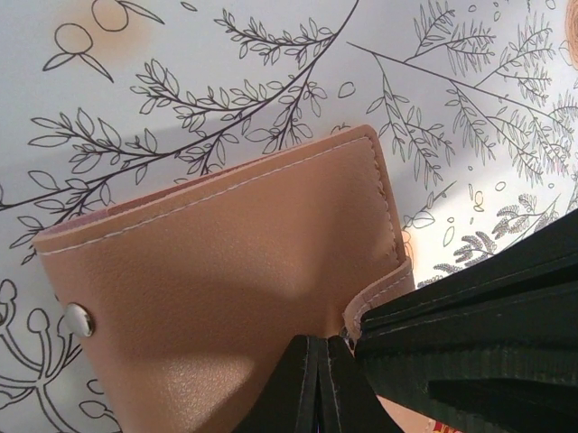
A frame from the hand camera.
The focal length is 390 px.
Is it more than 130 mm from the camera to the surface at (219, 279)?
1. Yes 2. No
2. No
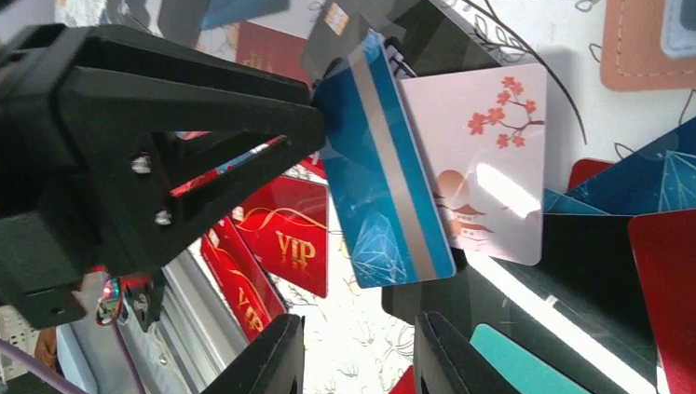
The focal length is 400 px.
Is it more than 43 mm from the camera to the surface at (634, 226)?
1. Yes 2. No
1. Yes
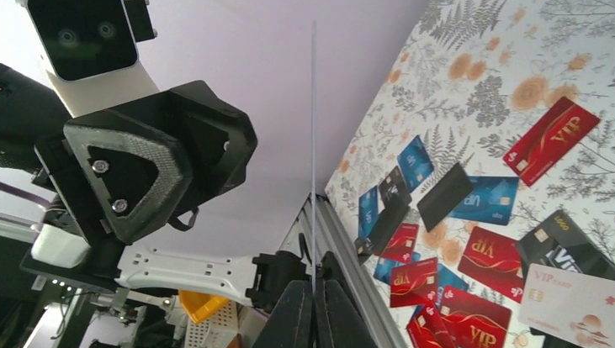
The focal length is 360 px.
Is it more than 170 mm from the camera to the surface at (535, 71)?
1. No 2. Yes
2. Yes
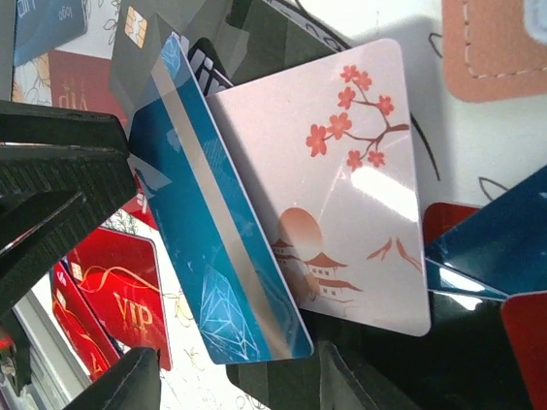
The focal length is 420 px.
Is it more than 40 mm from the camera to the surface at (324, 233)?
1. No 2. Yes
2. Yes
